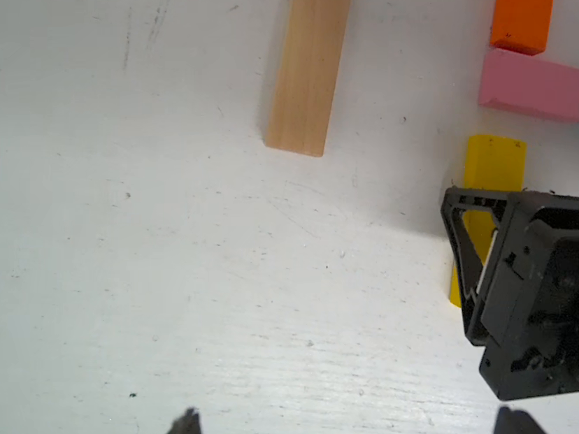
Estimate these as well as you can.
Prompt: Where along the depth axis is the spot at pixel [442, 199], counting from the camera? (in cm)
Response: 25.2 centimetres.

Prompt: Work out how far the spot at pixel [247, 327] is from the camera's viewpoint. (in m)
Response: 0.252 metres.

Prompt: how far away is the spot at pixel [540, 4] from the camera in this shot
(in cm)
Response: 23.1 centimetres.

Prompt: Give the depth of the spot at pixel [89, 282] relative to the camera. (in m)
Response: 0.244 metres.

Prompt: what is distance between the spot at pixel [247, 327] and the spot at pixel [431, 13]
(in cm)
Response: 18.4 centimetres.

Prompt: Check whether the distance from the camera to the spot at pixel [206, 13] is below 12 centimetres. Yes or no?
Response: No.

